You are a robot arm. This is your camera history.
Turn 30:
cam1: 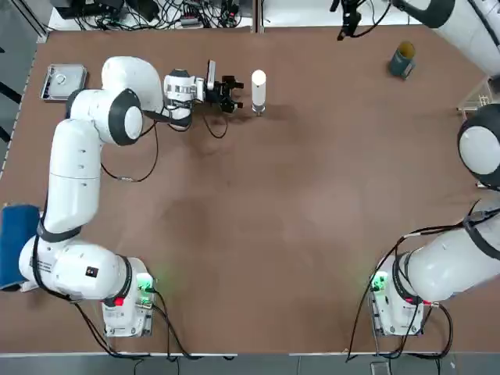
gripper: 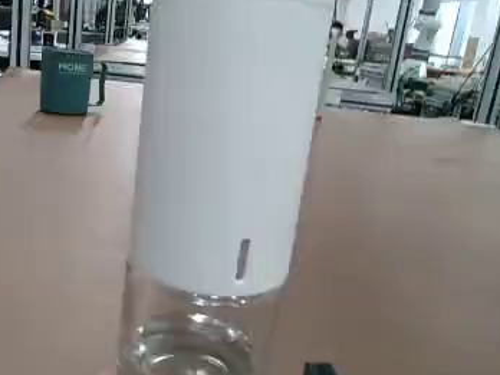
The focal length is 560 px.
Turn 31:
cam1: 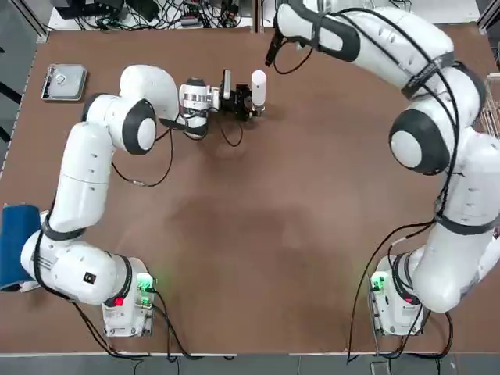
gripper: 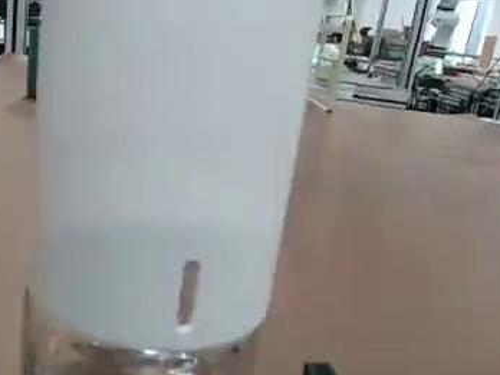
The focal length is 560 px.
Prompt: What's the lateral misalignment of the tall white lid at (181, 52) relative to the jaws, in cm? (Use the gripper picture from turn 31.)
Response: 1.0 right

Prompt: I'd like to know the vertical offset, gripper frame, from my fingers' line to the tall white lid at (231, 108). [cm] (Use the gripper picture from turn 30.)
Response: 7.3 up

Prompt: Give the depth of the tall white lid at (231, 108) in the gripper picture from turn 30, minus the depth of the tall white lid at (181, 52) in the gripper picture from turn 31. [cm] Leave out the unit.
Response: 7.1

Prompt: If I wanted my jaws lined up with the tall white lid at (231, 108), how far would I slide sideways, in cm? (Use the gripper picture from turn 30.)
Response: 2.5 right

